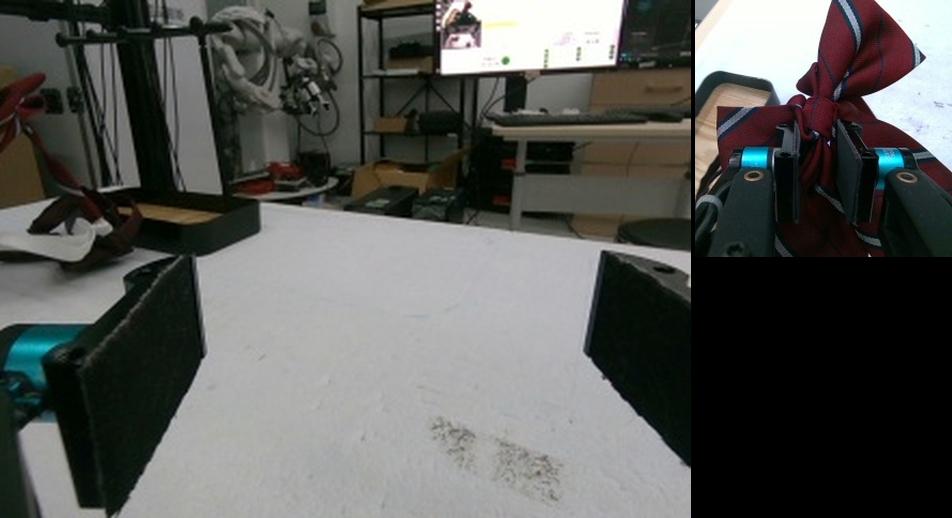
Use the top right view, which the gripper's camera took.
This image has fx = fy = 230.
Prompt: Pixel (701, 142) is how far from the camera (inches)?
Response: 9.8 inches

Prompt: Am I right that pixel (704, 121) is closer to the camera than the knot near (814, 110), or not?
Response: no

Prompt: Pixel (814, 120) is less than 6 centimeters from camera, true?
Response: no

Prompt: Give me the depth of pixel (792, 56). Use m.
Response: 0.303 meters

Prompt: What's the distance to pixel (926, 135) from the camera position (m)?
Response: 0.228 meters

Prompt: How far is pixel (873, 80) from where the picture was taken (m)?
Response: 0.105 meters

